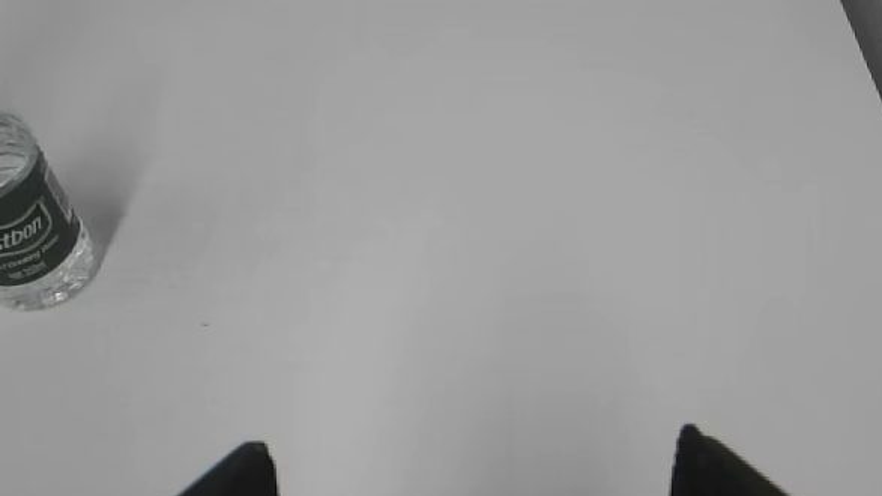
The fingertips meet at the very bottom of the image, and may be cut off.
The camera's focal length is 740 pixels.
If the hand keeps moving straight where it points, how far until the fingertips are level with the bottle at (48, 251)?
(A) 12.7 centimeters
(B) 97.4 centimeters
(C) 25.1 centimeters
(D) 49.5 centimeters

C

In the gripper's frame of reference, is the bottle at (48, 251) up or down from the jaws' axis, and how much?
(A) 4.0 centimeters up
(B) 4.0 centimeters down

B

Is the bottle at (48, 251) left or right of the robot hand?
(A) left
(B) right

A

